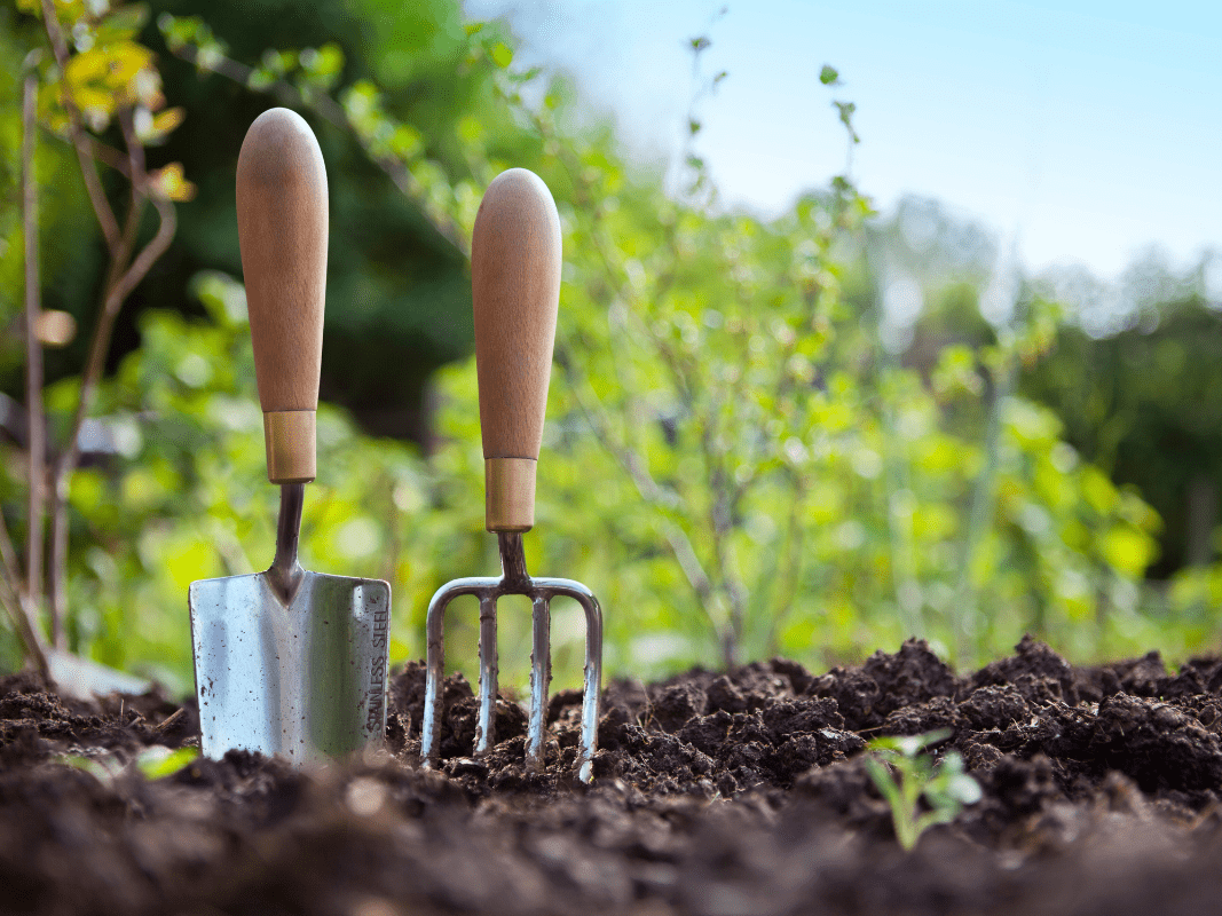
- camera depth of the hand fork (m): 0.442
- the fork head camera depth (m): 0.454
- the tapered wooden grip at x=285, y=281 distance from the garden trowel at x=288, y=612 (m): 0.132
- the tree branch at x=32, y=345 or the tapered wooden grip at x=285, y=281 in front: tapered wooden grip
